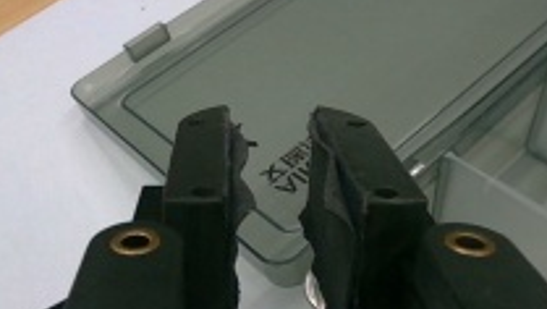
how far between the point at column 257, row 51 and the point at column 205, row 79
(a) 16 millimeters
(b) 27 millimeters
b
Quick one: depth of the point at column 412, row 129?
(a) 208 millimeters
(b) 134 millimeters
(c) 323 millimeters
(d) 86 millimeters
a
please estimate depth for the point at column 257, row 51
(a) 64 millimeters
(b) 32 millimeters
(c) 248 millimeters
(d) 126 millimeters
c
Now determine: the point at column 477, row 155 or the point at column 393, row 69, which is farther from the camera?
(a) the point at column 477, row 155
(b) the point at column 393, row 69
b
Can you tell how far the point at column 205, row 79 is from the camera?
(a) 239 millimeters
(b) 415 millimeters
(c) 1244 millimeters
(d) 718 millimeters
a
